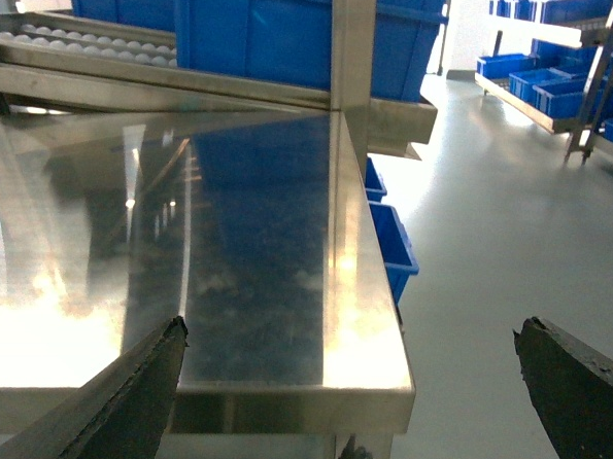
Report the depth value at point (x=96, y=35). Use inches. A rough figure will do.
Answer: About 43 in.
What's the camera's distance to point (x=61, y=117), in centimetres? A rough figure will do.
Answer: 69 cm.
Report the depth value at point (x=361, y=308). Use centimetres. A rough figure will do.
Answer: Around 28 cm.
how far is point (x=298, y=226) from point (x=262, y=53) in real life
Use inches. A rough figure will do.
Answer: Around 19 in.
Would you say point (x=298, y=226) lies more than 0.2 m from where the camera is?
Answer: Yes.
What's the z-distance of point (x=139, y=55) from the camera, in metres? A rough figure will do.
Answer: Around 0.97 m.
